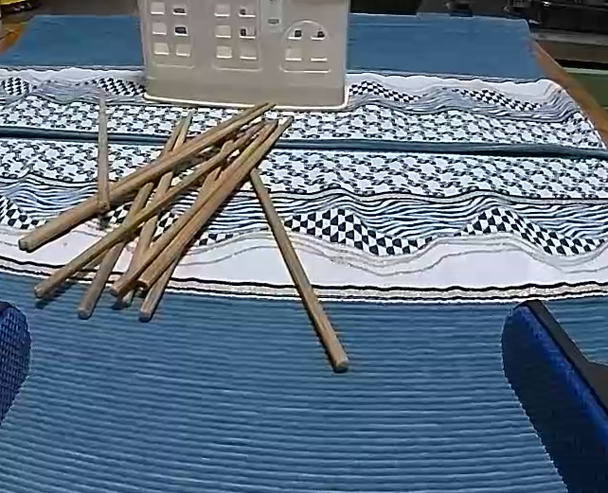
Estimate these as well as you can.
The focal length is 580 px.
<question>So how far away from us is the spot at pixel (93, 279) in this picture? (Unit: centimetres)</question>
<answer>32.2 cm</answer>
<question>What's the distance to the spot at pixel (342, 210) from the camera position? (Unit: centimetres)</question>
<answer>38.4 cm</answer>
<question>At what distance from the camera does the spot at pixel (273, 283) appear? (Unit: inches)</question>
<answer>13.1 in</answer>
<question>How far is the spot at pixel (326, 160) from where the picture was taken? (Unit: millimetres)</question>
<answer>444 mm</answer>
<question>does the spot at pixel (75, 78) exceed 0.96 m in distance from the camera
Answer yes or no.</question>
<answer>no</answer>
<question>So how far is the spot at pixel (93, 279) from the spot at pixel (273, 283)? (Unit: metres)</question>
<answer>0.104 m</answer>
